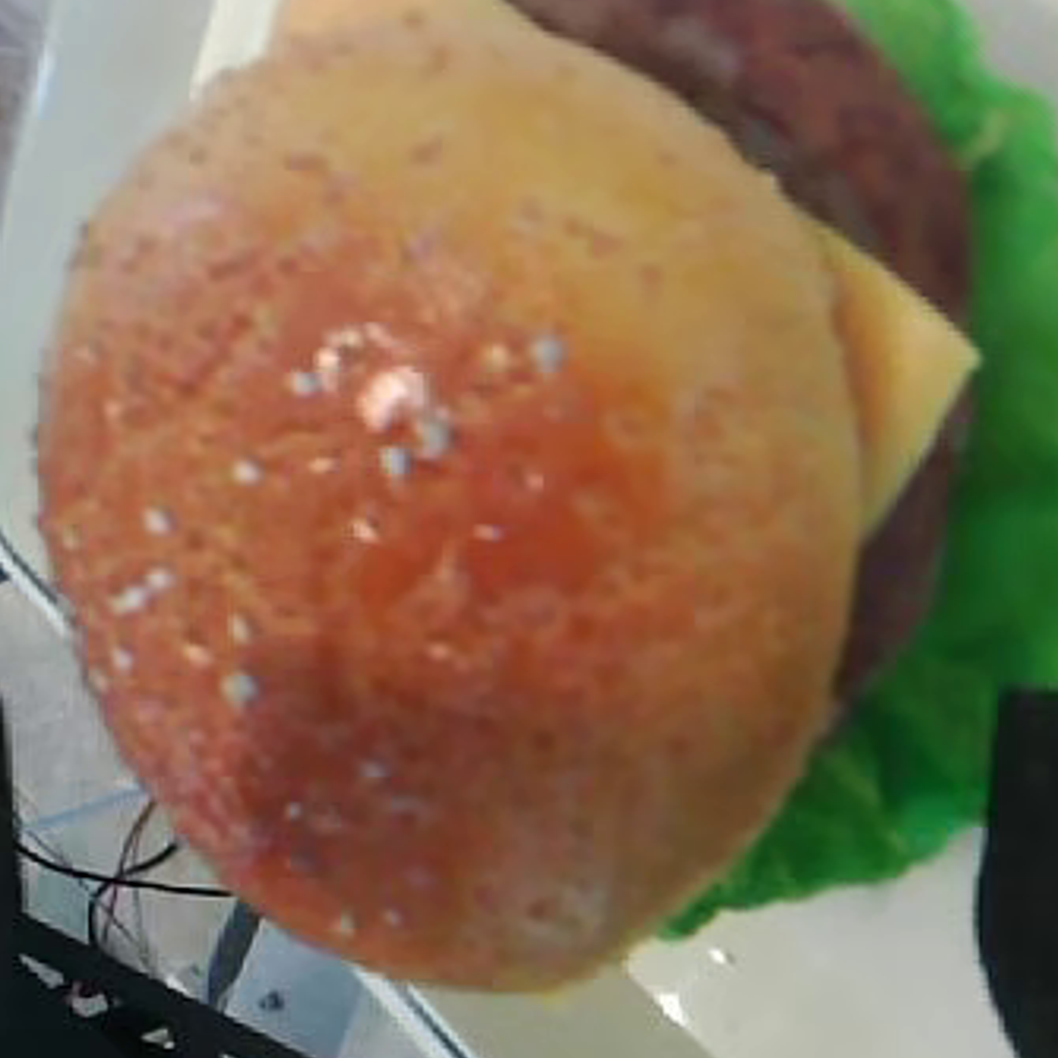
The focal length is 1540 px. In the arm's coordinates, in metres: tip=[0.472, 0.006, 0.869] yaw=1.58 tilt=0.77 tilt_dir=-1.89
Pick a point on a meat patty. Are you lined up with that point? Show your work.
Meat patty: at (734, 36)
Going straight down, the gripper lands at: (537, 775)
Error right in the image ≈ -0.004 m
Error up in the image ≈ 0.062 m
Image right, in the arm's axes = (cos(yaw), sin(yaw)) = (cos(1.58), sin(1.58)) = (-0.009, 1.000)
Image up, in the arm's axes = (-sin(yaw), cos(yaw)) = (-1.000, -0.009)
Move = error right × image right + error up × image up = -0.004 × (-0.009, 1.000) + 0.062 × (-1.000, -0.009) = (-0.062, -0.005) m
New position = tip + move = (0.472, 0.006) + (-0.062, -0.005) = (0.410, 0.001) m
Length of the move = √((-0.062)² + (-0.005)²) = 0.062 m
Lined up (within 0.02 m)? 0.062 ≥ 0.02, so no
